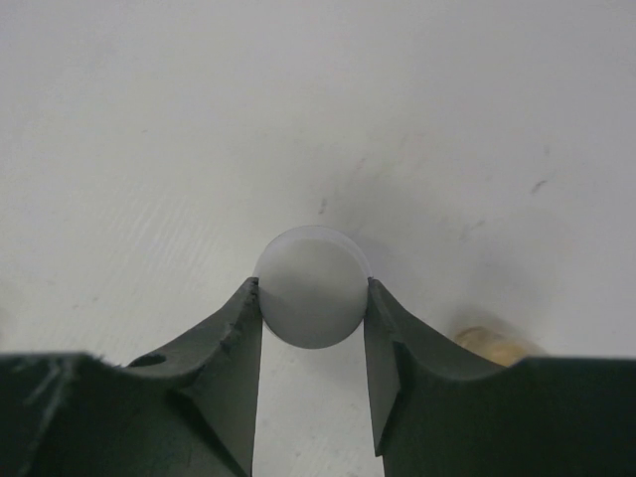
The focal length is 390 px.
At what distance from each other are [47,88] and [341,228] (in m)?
0.260

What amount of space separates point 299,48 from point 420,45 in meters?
0.090

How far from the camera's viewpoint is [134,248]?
28.8 cm

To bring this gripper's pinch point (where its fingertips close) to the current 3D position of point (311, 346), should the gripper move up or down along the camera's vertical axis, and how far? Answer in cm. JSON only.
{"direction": "down", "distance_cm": 1.8}

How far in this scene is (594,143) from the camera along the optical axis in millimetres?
267

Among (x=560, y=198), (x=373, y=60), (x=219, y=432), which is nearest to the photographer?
(x=219, y=432)

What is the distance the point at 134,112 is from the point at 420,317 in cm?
26.4

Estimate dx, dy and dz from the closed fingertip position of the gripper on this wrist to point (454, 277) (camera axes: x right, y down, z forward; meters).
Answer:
(0.095, 0.008, 0.117)

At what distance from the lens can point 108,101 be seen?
30.0cm

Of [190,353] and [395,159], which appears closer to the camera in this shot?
[190,353]

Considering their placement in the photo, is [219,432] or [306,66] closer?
[219,432]

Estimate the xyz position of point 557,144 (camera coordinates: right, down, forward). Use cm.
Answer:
(16.7, -6.8, 26.8)

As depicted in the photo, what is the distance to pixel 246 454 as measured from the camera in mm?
97

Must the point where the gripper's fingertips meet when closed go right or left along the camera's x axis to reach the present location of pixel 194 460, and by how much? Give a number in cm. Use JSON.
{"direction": "left", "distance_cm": 2.0}

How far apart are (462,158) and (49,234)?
315 millimetres

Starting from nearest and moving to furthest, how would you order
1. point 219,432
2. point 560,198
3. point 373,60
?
point 219,432
point 560,198
point 373,60

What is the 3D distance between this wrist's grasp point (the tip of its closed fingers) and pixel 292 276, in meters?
0.019

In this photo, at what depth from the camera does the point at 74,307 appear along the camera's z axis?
11.33 inches

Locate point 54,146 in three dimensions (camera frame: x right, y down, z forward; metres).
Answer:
(-0.208, -0.074, 0.301)

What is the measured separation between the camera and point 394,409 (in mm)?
80

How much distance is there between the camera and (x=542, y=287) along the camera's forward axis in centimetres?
26.1

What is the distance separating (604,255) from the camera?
0.851 feet

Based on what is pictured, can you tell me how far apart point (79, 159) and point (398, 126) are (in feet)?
0.804

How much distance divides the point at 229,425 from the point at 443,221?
227mm

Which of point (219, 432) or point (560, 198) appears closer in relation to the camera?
point (219, 432)

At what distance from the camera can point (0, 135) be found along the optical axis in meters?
0.305

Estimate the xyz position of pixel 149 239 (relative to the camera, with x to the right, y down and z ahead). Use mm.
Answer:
(-127, -1, 287)
